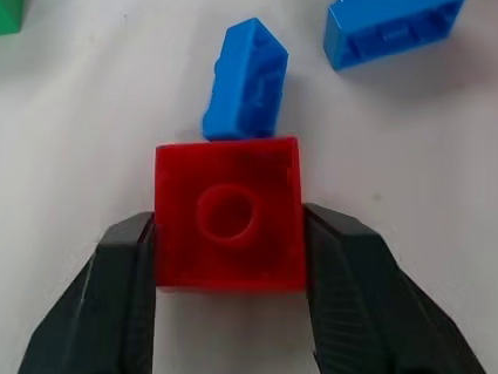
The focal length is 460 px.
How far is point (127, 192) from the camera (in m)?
0.123
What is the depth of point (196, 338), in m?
0.103
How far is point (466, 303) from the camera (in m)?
0.100
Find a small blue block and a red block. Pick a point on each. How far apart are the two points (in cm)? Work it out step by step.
Small blue block: pixel (246, 80), depth ≈ 11.0 cm
Red block: pixel (230, 212), depth ≈ 9.4 cm
Offset across the image ≈ 3.1 cm
Depth offset = 11.0 − 9.4 = 1.6 cm
Total distance = √(offset across the image² + depth offset²) = √(3.1² + 1.6²) = 3.5 cm
